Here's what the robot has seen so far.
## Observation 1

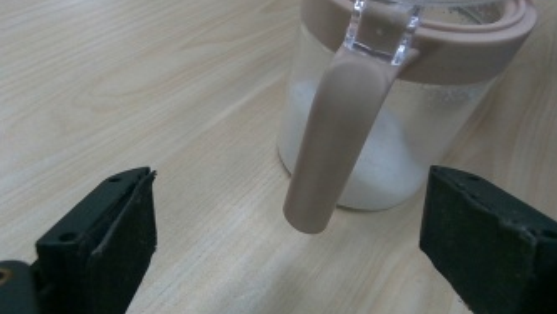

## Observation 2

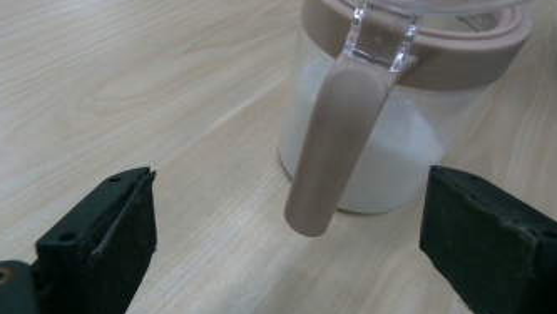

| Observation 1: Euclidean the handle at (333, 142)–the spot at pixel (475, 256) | 0.05 m |
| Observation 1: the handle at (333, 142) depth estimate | 0.11 m |
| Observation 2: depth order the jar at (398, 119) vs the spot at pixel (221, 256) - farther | the spot at pixel (221, 256) |
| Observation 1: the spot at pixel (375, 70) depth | 0.10 m |
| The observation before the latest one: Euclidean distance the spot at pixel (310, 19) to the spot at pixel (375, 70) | 0.04 m |
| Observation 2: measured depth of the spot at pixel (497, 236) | 0.07 m |
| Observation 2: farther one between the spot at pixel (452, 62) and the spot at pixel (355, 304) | the spot at pixel (355, 304) |
